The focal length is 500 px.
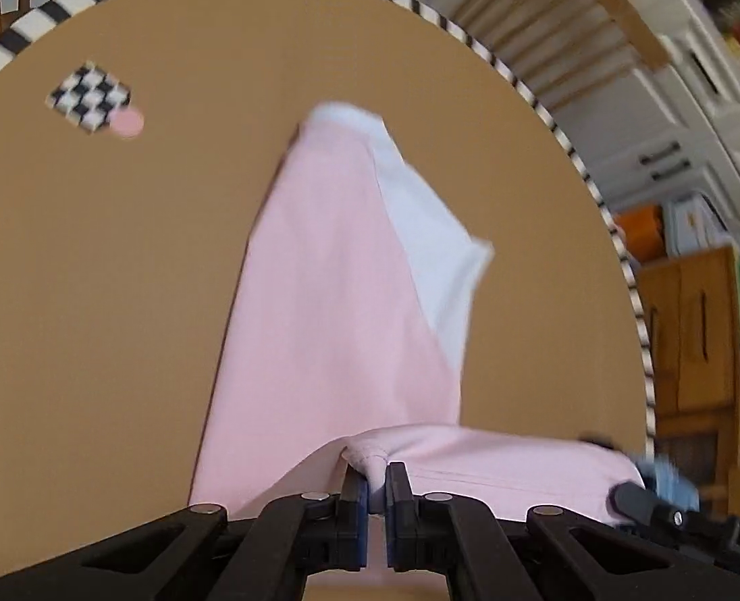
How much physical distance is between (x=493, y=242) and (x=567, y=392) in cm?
19.5

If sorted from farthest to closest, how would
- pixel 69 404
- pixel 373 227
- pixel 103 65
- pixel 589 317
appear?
pixel 589 317
pixel 373 227
pixel 103 65
pixel 69 404

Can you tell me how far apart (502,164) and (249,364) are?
40.5 cm

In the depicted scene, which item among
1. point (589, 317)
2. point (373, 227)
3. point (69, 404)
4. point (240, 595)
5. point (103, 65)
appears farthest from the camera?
point (589, 317)

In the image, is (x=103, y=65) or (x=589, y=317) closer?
(x=103, y=65)

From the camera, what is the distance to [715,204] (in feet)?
4.250

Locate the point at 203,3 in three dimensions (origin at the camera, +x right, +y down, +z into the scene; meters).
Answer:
(-0.156, -0.285, 0.400)

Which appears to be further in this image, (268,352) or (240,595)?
(268,352)

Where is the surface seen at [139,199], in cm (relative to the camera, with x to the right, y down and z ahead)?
(-16.2, -7.4, 32.6)

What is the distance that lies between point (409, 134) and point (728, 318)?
0.887 meters

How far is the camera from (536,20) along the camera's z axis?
1.021 meters

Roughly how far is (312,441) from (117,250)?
191 mm

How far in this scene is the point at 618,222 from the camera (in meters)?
1.346

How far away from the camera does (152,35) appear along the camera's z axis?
14.22 inches

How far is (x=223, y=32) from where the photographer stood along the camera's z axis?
0.403 meters

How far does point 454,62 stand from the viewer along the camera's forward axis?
1.941 ft

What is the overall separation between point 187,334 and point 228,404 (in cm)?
5.4

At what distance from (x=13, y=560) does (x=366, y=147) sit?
41.7cm

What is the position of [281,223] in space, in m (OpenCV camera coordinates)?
(-0.066, -0.058, 0.373)

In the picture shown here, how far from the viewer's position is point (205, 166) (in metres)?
0.362

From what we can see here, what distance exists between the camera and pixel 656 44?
2.986 feet

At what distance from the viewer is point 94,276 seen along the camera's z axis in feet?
0.971
